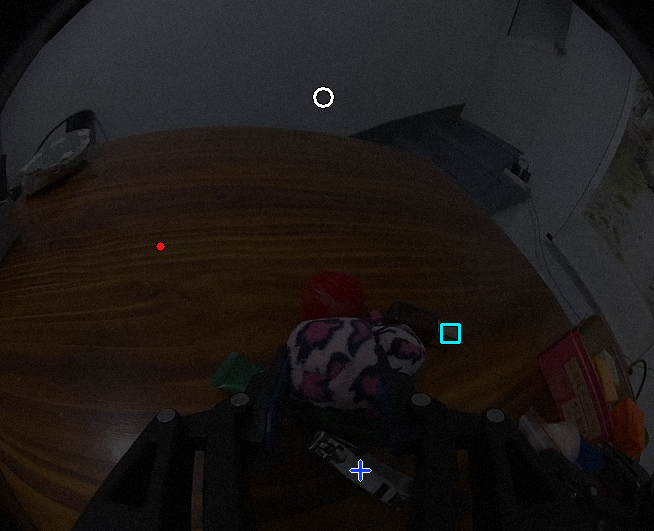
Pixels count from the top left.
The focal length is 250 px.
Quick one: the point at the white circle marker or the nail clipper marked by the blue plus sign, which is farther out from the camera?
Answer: the point at the white circle marker
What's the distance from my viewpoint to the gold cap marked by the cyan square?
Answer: approximately 6.6 inches
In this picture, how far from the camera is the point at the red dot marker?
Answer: approximately 6.9 inches
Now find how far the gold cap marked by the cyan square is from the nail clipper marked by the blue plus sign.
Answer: approximately 4.5 inches
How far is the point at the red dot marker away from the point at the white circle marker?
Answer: approximately 63.2 inches
